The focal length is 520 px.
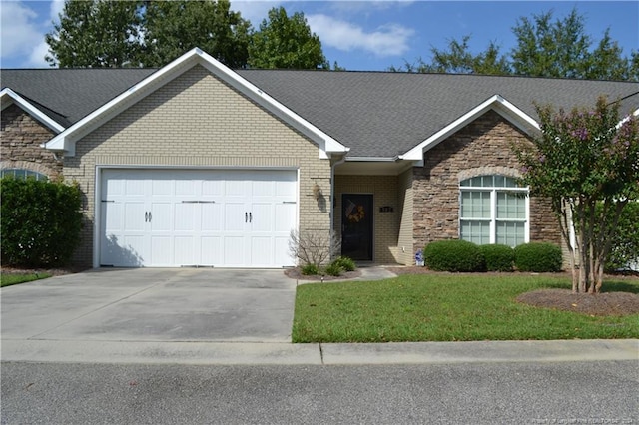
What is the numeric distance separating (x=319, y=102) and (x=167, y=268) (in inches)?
310

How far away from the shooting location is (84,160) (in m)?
13.8

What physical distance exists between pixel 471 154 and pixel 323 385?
11180mm

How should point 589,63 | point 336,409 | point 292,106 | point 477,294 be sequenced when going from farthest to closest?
point 589,63 > point 292,106 > point 477,294 > point 336,409

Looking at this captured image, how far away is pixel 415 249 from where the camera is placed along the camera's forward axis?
14562mm

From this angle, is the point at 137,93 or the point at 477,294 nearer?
the point at 477,294

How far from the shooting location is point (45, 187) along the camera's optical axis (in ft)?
40.3

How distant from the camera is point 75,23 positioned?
1569 inches

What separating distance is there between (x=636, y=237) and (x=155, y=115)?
12802 mm

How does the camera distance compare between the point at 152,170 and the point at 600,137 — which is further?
the point at 152,170

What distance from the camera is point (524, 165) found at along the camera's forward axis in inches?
361

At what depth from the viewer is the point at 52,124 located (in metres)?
14.5

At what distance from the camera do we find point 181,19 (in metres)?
38.3

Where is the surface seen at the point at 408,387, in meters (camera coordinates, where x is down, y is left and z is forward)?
(1.65, -0.84, 4.91)

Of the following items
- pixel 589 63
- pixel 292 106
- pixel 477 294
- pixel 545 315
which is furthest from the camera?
pixel 589 63

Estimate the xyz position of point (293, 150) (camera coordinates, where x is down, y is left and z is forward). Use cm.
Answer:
(-167, 71, 1391)

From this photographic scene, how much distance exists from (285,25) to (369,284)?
31.9m

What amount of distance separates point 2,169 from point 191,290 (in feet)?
27.2

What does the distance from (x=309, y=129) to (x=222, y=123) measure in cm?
237

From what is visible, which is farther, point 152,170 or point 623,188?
point 152,170

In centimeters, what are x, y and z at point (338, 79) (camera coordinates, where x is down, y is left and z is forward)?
(-521, -76, 2036)

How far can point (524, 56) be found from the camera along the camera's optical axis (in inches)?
1474

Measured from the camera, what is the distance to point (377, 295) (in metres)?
9.40
